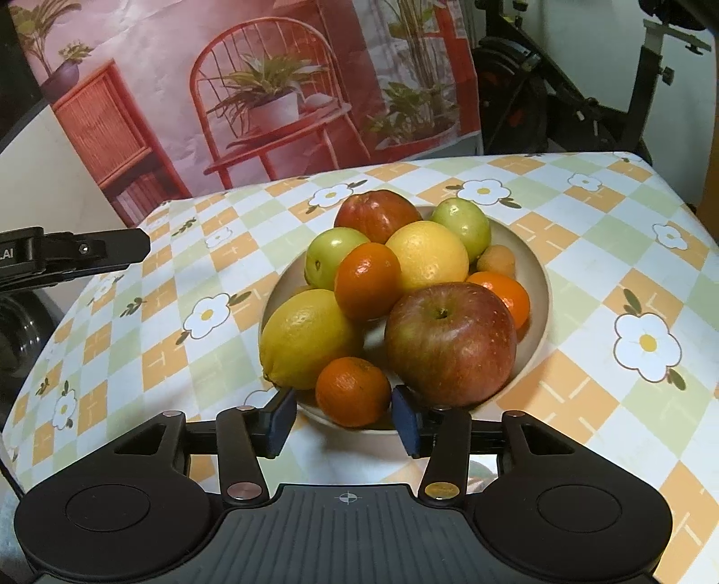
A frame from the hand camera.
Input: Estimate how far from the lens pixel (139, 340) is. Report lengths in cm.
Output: Estimated at 32.0 centimeters.
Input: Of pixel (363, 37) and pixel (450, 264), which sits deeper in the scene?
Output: I'd go with pixel (363, 37).
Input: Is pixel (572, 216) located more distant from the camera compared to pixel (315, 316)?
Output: yes
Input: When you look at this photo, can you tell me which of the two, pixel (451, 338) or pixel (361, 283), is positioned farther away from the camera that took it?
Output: Pixel (361, 283), I'd say.
